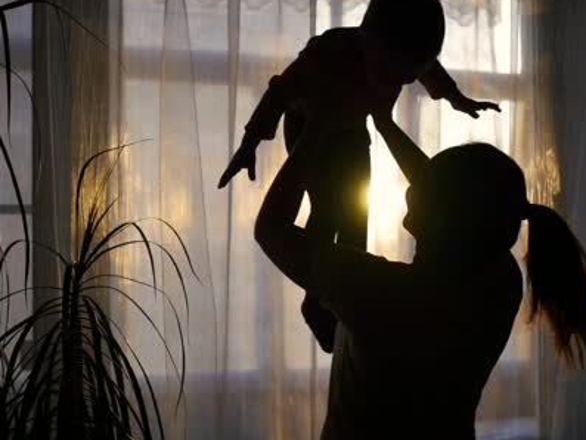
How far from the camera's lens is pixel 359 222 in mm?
1139

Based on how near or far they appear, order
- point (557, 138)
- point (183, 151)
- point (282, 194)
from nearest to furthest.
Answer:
point (282, 194)
point (183, 151)
point (557, 138)

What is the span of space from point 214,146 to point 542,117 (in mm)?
1198

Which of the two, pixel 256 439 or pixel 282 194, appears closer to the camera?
pixel 282 194

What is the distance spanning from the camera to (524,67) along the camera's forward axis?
9.50ft

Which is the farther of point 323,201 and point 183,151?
point 183,151

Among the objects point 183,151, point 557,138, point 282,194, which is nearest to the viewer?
point 282,194

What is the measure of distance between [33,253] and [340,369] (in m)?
1.61

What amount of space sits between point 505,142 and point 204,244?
45.1 inches

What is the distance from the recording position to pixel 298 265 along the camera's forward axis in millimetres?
971

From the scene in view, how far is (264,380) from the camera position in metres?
2.57

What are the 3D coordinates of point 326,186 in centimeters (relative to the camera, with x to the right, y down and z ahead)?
(5, -4, 108)

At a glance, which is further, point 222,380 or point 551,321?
point 222,380

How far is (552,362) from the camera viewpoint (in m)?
2.91

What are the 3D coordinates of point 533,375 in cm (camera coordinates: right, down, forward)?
(87, 56, 291)

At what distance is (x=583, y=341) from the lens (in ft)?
3.57

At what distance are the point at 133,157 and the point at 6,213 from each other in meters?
0.40

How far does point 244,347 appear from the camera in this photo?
8.39ft

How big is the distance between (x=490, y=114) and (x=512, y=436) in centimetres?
115

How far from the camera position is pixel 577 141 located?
296 centimetres

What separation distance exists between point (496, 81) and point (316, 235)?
1977 mm

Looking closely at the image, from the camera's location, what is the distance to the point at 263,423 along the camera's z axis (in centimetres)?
257

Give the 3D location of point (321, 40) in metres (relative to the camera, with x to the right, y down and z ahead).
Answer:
(0.04, -0.23, 1.04)
